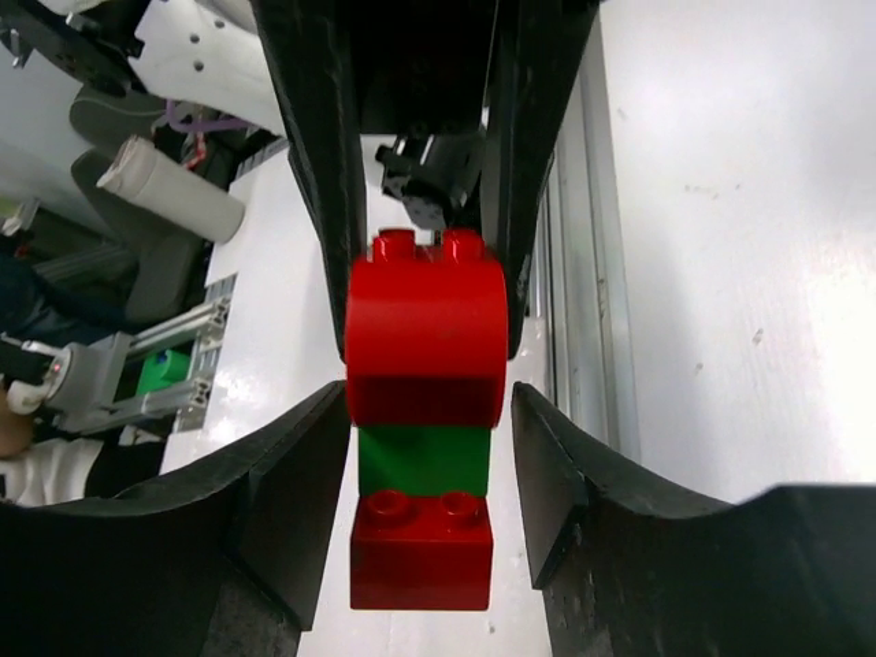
Prompt: Sweeping the green lego seen at (x=166, y=368) farther from the green brick seen at (x=427, y=461): fingers go on which side of the green lego seen at (x=166, y=368), right or left, in the camera view?
Response: right

Prompt: To centre the green lego seen at (x=166, y=368) in the photo, should the green lego seen at (x=166, y=368) be slid left or right, as seen from the camera?
Response: right

